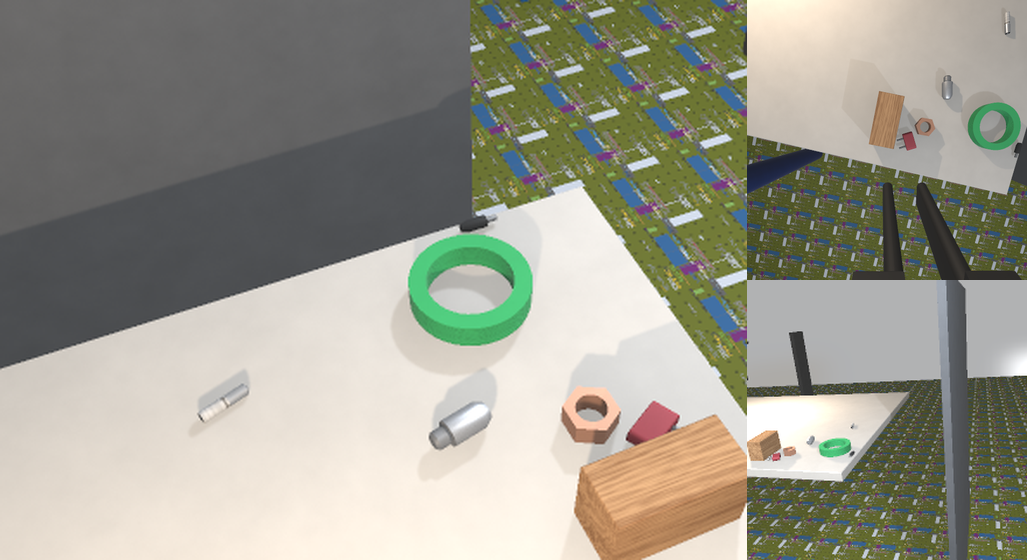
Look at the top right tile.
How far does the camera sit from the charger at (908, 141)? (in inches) About 15.4 inches
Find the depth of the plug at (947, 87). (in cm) About 37.6 centimetres
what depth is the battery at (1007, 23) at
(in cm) About 38.0 centimetres
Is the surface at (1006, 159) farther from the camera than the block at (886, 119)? Yes
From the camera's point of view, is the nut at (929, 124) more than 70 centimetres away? No
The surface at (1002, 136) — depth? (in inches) About 16.0 inches
